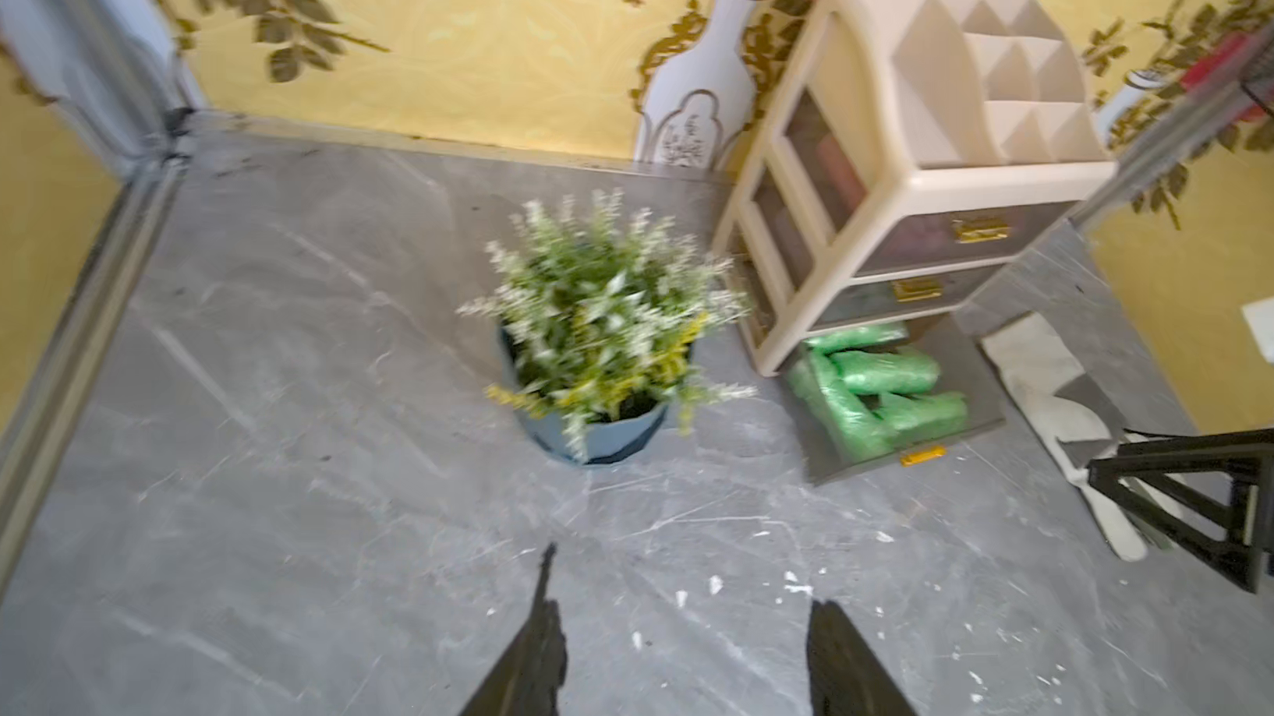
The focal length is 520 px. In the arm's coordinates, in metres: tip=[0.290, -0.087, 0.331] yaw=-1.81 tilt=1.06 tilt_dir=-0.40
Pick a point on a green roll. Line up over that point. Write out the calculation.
Green roll: pixel (875, 373)
Spot straight below the gripper: (555, 673)
Gap right in the picture ≈ 0.267 m
Gap up in the picture ≈ 0.226 m
Picture right, in the arm's axes = (cos(yaw), sin(yaw)) = (cos(-1.81), sin(-1.81)) = (-0.237, -0.972)
Picture up, in the arm's axes = (-sin(yaw), cos(yaw)) = (0.972, -0.237)
Move = gap right × picture right + gap up × picture up = 0.267 × (-0.237, -0.972) + 0.226 × (0.972, -0.237) = (0.156, -0.313) m
New position = tip + move = (0.290, -0.087) + (0.156, -0.313) = (0.446, -0.400) m
Distance to move = √(0.156² + (-0.313)²) = 0.350 m
Lined up before the move (within 0.02 m)? 0.350 ≥ 0.02, so no
